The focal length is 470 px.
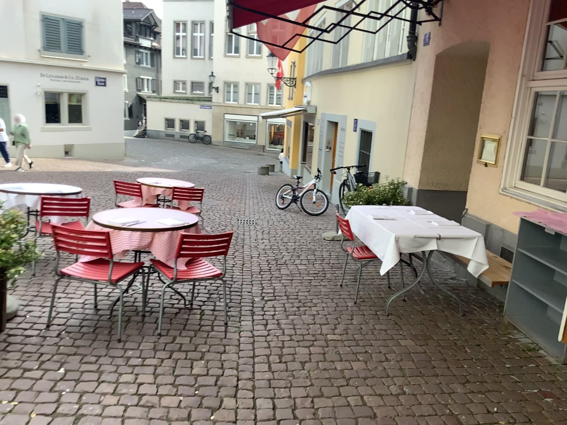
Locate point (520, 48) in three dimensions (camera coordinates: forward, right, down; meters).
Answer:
(4.27, 2.20, -1.49)

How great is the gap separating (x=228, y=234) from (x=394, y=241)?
4.42ft

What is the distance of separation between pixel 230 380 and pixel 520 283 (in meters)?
2.32

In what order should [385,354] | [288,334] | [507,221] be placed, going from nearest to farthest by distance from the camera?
[385,354] → [288,334] → [507,221]

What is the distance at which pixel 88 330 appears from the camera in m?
3.41

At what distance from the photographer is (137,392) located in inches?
103

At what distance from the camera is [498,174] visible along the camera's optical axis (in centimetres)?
447

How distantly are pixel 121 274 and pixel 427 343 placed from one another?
227 centimetres

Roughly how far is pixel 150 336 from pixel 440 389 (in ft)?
6.54

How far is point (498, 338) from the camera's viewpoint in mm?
3582

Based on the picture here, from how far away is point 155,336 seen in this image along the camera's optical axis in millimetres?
3402

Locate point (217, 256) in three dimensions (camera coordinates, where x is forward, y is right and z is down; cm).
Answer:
(337, -44, 32)

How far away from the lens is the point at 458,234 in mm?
3785

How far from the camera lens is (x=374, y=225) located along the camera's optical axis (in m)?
4.12

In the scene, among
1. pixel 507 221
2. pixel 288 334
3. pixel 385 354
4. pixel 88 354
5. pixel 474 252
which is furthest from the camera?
pixel 507 221

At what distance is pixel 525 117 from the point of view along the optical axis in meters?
4.36

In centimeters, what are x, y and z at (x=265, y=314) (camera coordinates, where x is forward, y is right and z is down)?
(394, -11, 85)

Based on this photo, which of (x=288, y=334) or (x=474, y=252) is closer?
(x=288, y=334)

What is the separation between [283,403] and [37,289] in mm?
2614

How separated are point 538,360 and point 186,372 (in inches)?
92.9

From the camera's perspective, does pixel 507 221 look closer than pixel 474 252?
No

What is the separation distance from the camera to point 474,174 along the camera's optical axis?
476 cm

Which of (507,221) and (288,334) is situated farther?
(507,221)
